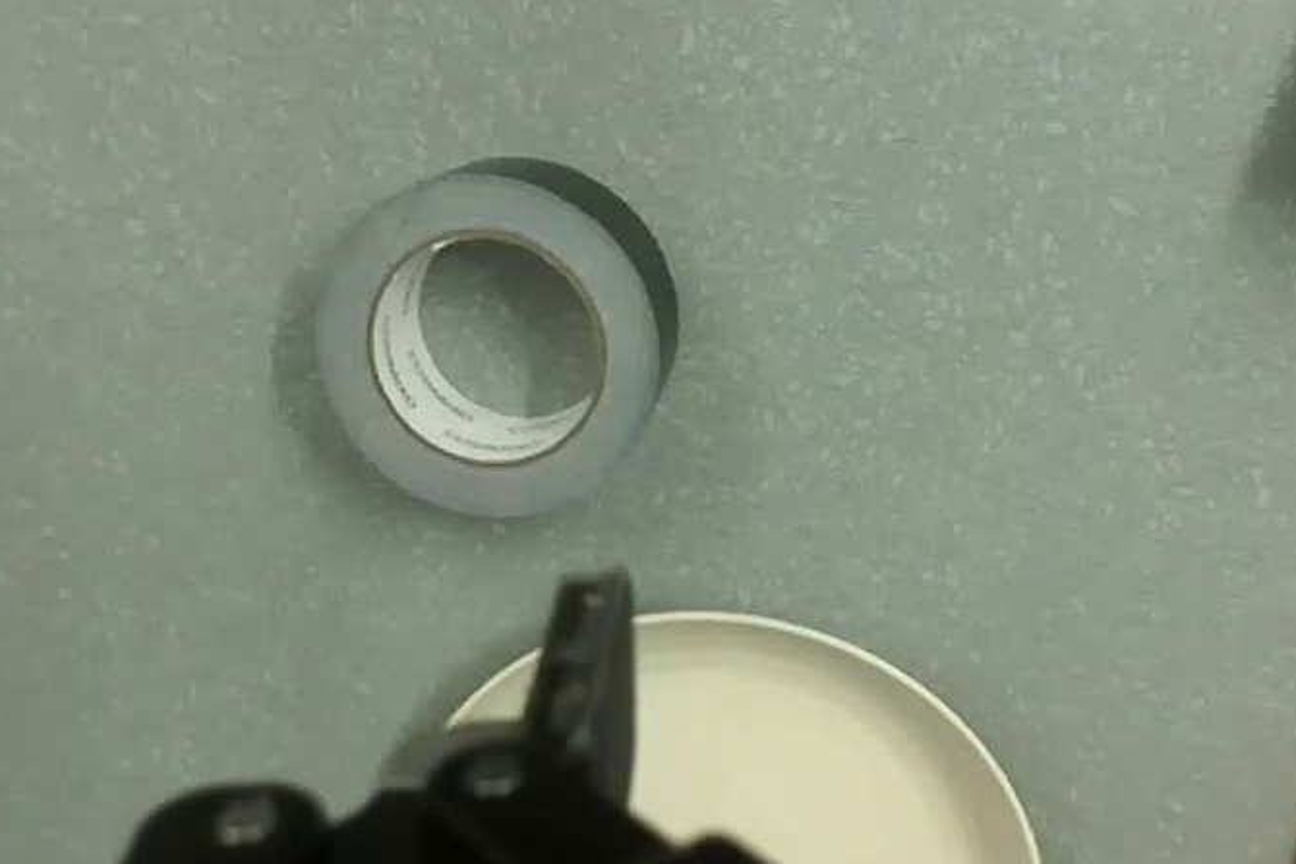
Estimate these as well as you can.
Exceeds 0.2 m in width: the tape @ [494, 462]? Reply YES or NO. NO.
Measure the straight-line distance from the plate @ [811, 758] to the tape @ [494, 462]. Straight line: 0.177 m.
